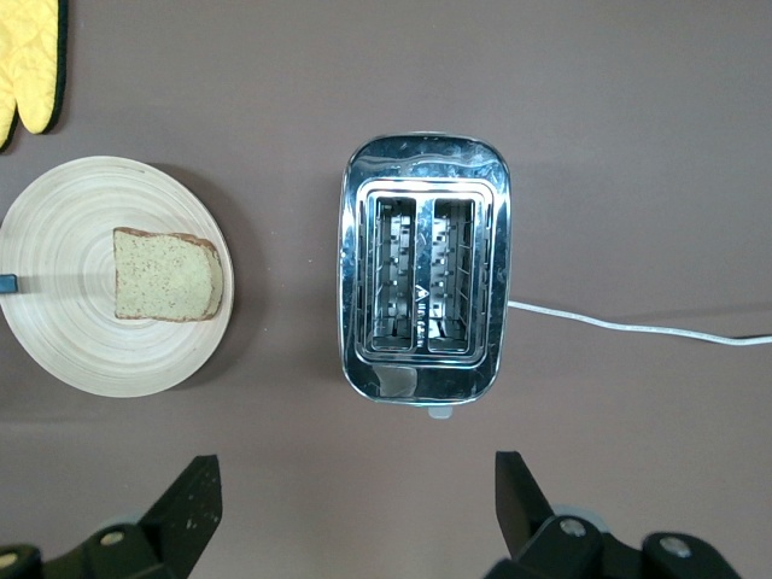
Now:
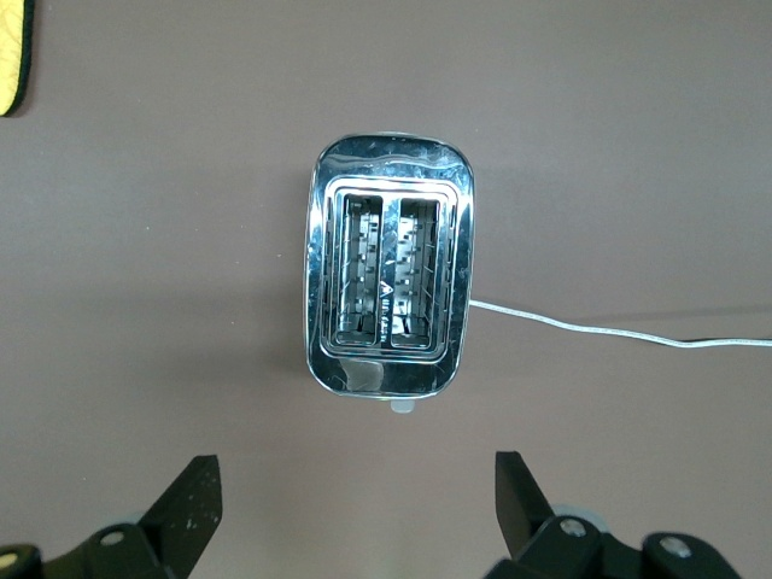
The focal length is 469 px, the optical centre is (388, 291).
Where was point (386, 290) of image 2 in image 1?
[422, 293]
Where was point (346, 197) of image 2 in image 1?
[378, 199]
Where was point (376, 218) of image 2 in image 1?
[408, 220]
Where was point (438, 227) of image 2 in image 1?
[473, 227]
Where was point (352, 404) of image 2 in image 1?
[389, 411]
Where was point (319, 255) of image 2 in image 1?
[352, 260]
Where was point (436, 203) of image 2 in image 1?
[470, 202]
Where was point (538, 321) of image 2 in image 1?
[578, 321]
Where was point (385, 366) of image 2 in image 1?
[422, 371]
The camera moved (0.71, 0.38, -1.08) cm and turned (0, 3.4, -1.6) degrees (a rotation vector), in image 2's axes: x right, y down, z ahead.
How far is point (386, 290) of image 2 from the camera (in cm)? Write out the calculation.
Same point in image 1: (422, 293)
Lens distortion: small
Without the rotation = (422, 293) rotated by (0, -3.4, 1.6) degrees = (394, 294)
Parallax in x = 394 - 386 = 8 px, too small to triangulate
Depth by eye ≈ 43.7 cm
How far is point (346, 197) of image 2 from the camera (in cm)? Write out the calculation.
Same point in image 1: (378, 199)
Lens distortion: small
Without the rotation = (378, 199) rotated by (0, -3.4, 1.6) degrees = (353, 198)
Parallax in x = 353 - 346 = 7 px, too small to triangulate
Depth by eye ≈ 42.9 cm
